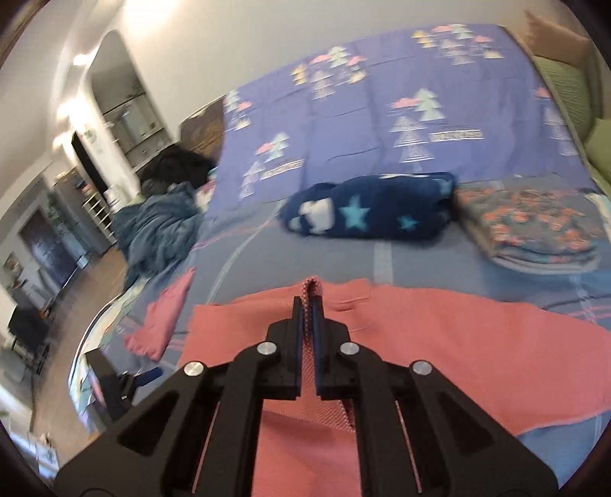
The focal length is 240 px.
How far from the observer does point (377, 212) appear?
34.6cm

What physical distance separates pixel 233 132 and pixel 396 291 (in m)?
1.092

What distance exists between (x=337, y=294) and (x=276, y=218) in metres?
0.357

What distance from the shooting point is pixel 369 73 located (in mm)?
703

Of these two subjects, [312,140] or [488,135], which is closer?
[488,135]

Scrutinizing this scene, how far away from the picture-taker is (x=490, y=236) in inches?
7.89

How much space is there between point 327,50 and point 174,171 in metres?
0.952

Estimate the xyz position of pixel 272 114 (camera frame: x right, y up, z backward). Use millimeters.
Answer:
(-150, 572, -930)

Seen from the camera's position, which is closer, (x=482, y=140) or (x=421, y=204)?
(x=421, y=204)

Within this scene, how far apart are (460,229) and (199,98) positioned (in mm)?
1586

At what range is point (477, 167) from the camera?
478 mm

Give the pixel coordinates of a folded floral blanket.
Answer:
(535, 226)

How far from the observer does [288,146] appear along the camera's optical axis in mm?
830

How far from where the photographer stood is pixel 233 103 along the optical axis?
3.417 ft

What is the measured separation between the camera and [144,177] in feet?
3.530

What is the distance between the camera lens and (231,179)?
93.8 cm

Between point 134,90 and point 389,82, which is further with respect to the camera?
point 134,90

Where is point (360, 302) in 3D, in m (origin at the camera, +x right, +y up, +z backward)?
(0.061, -0.066, -0.250)
